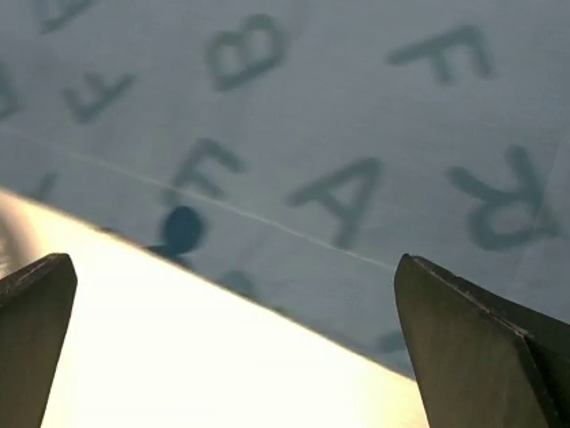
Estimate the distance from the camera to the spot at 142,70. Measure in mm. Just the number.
391
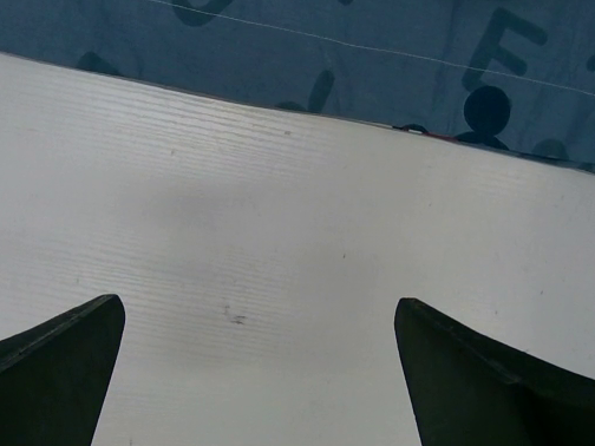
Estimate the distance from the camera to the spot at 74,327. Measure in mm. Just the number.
111
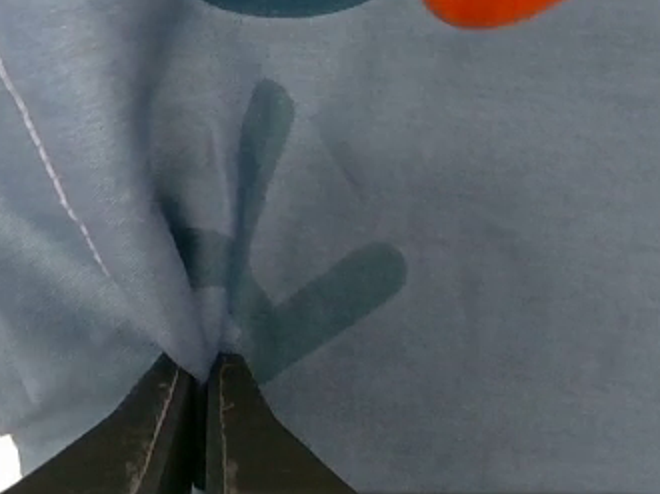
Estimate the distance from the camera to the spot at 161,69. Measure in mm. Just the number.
140
